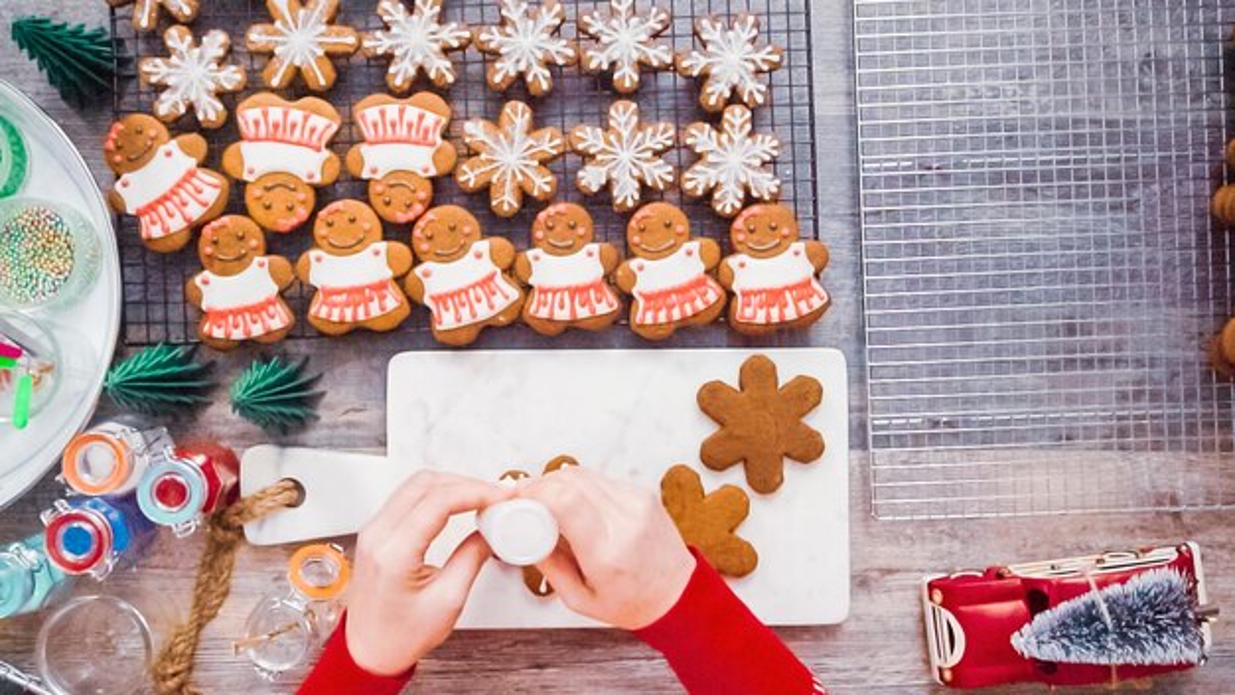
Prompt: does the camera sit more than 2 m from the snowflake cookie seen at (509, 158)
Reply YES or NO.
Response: NO

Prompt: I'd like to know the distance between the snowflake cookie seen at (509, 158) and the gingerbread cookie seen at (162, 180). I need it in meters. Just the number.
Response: 0.217

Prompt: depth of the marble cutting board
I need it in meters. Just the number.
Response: 1.187

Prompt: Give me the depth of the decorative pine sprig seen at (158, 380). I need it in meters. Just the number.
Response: 1.158

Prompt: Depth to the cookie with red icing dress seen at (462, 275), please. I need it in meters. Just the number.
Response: 1.161

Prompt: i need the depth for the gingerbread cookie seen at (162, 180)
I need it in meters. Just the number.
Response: 1.156

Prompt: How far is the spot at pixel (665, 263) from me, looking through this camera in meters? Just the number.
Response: 1.157

